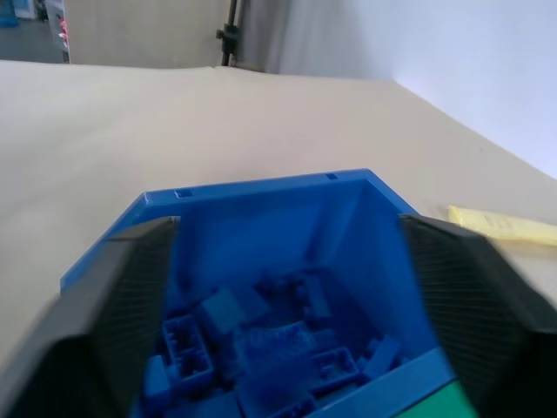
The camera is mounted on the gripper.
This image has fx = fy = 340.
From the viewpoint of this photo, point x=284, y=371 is 6.5 inches away.
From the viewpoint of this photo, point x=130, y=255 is 2.7 inches away.
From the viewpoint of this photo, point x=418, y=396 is 4.4 inches away.
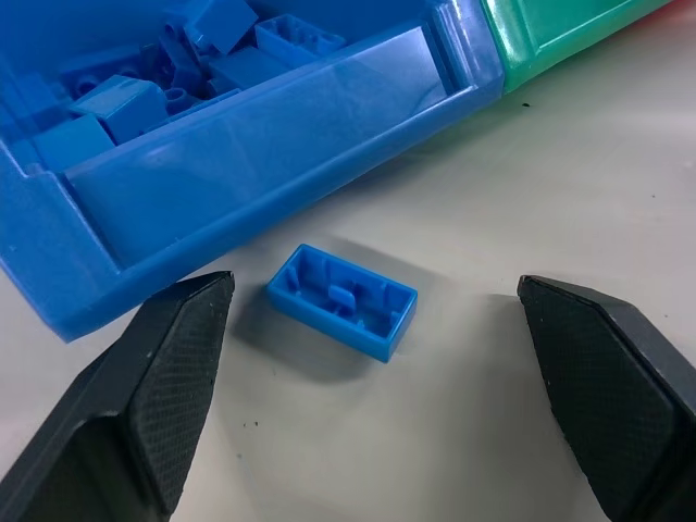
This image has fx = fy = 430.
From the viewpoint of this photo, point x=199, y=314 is 3.0 inches away.
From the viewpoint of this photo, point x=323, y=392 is 3.7 inches away.
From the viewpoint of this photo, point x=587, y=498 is 3.0 inches away.
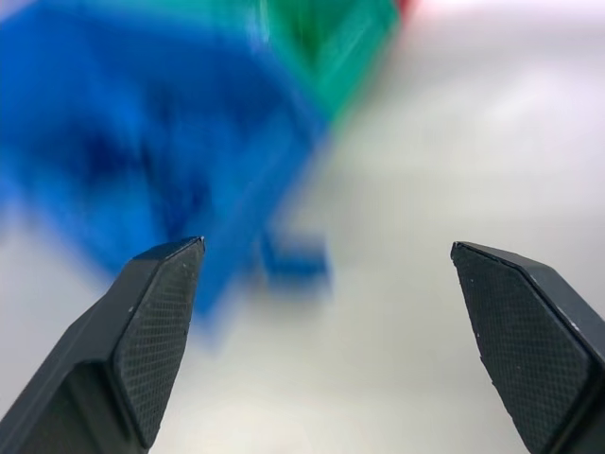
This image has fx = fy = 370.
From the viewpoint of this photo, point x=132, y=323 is 2.4 inches away.
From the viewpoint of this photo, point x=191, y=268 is 3.6 inches away.
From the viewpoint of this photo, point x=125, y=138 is 9.1 inches away.
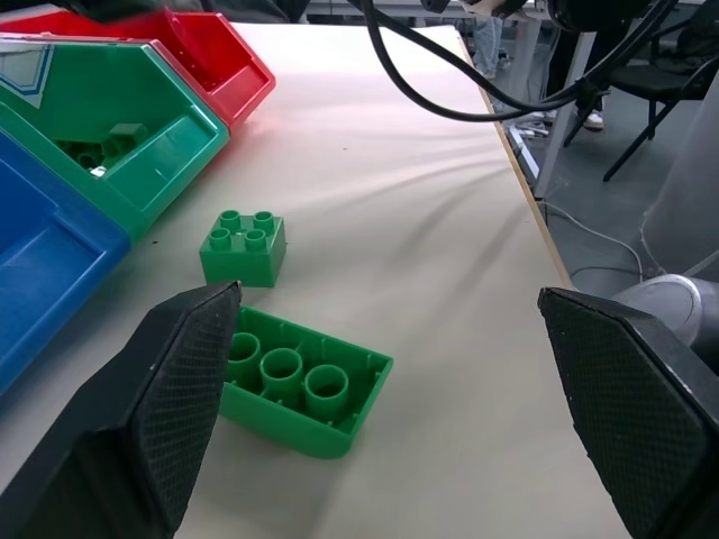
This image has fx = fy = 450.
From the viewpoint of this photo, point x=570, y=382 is 3.5 inches away.
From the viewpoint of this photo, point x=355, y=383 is 5.5 inches away.
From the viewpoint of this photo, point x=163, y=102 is 10.1 inches away.
